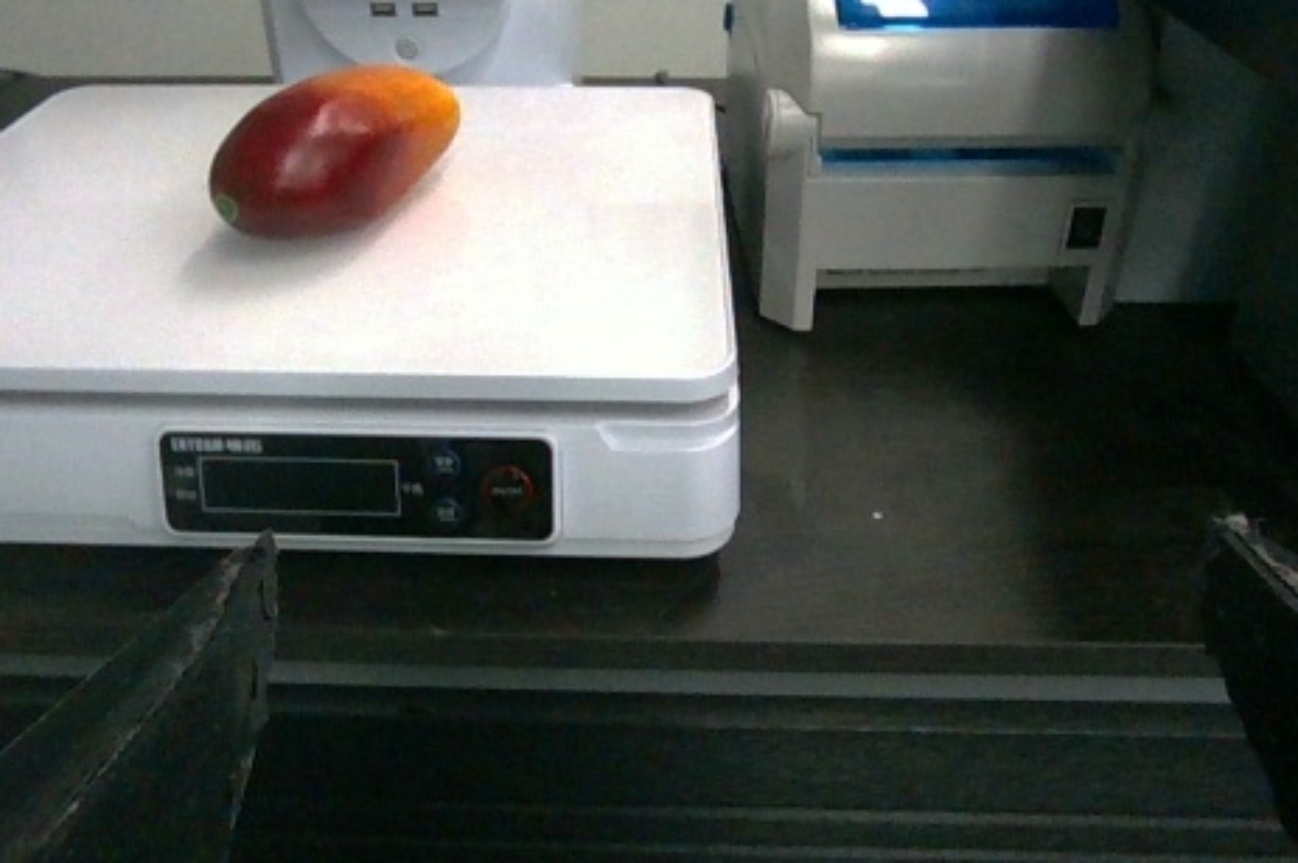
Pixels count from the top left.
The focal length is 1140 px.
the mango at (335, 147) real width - 6.0 cm
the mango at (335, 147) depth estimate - 42.0 cm
